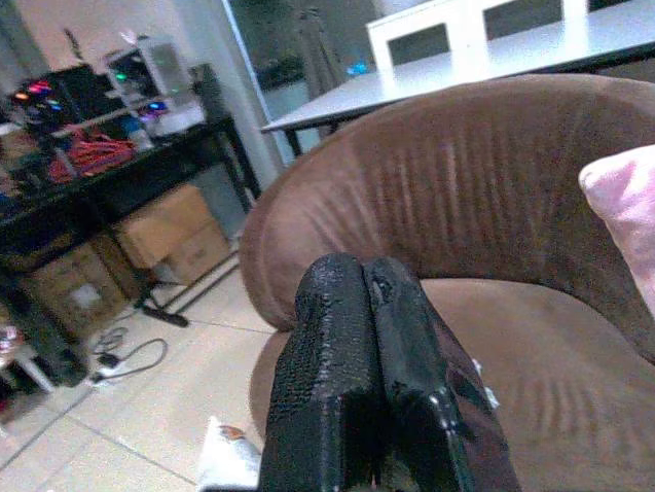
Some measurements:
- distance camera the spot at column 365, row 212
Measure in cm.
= 88.7
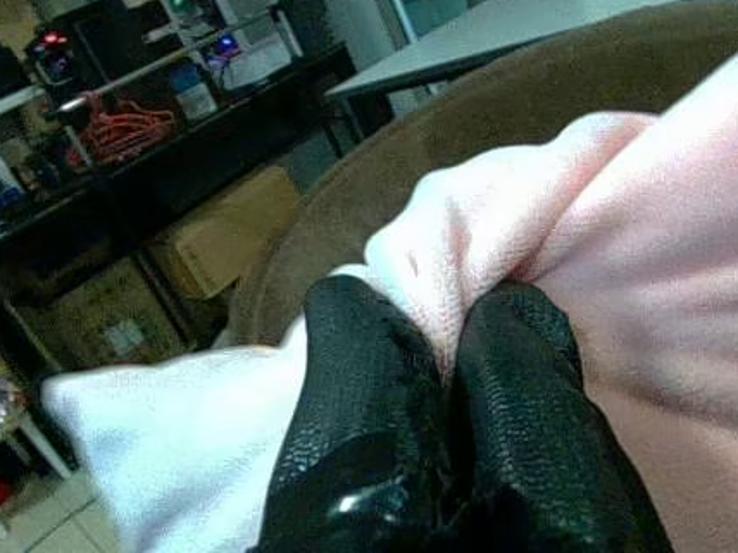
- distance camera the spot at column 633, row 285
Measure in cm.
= 9.9
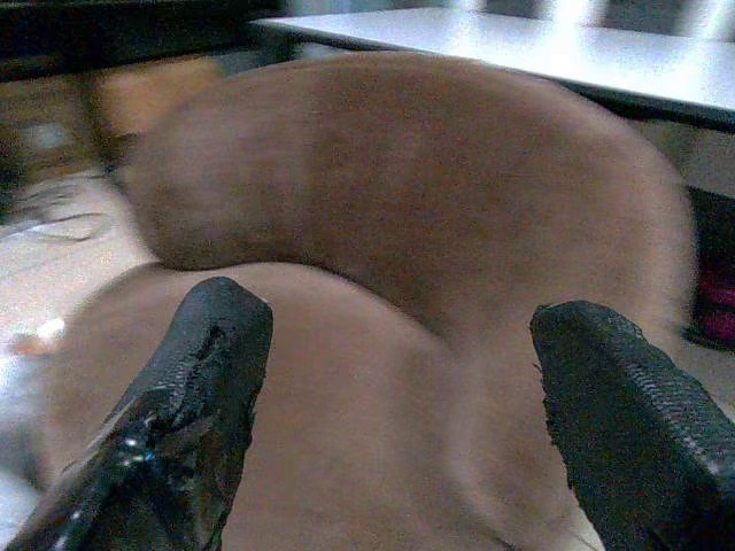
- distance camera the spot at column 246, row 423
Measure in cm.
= 8.2
